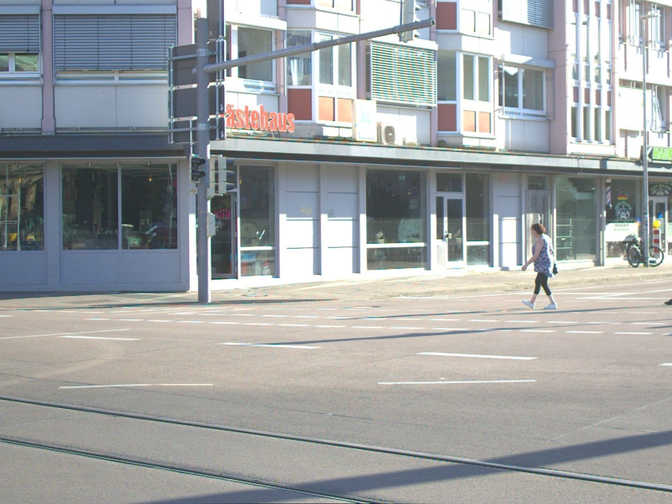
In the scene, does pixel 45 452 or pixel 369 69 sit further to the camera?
pixel 369 69

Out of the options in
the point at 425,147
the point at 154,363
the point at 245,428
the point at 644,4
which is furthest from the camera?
the point at 644,4

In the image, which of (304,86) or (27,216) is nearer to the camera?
(304,86)

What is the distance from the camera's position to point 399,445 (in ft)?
34.3

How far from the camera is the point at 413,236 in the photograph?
43.4 meters

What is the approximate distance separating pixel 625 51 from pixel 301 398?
39268mm

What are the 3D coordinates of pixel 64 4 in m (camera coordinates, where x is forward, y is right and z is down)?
(34.21, -6.48, -5.87)

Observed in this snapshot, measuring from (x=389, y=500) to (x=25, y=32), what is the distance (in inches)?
1089

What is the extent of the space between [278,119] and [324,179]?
3.52m

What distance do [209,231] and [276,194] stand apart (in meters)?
10.7

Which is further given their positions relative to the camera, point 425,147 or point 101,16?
point 425,147

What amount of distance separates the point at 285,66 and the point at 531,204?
12.3 m

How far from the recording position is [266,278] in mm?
36801

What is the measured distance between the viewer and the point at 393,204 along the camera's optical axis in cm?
5013

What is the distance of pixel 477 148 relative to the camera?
1699 inches

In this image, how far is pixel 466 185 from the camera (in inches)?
1902

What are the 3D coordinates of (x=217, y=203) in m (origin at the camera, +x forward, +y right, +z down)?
(31.49, -2.59, -1.07)

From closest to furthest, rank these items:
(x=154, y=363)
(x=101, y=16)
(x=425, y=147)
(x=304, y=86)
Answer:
(x=154, y=363), (x=101, y=16), (x=304, y=86), (x=425, y=147)

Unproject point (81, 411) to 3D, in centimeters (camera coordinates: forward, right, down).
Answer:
(1225, -217, 135)

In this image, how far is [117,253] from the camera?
35.0 meters

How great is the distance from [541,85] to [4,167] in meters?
20.4

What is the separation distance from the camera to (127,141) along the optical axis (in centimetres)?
3379

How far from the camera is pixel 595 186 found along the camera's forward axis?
50875mm
